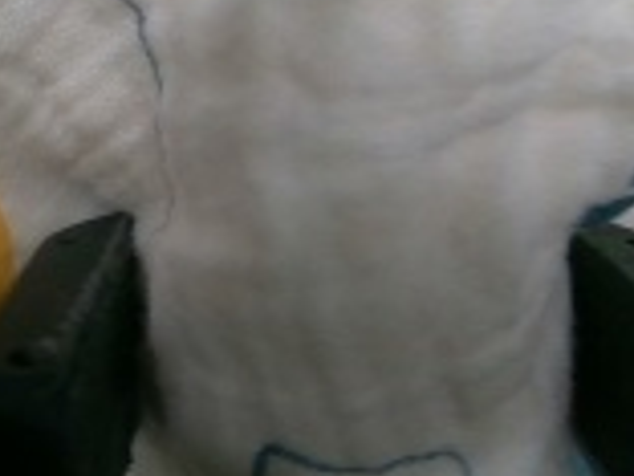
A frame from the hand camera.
Query: Quick one: depth of the spot at (611, 351)? Answer in mm.
Result: 82 millimetres
Query: Quick one: depth of the spot at (518, 392)? Answer in mm.
Result: 86 millimetres
Query: Quick one: depth of the spot at (87, 193)? Answer in mm.
Result: 88 millimetres
Query: Quick one: depth of the spot at (619, 437)? Answer in mm.
Result: 81 millimetres
Query: how far apart the spot at (518, 392) and the spot at (611, 351)
Answer in mm.
Result: 10 millimetres
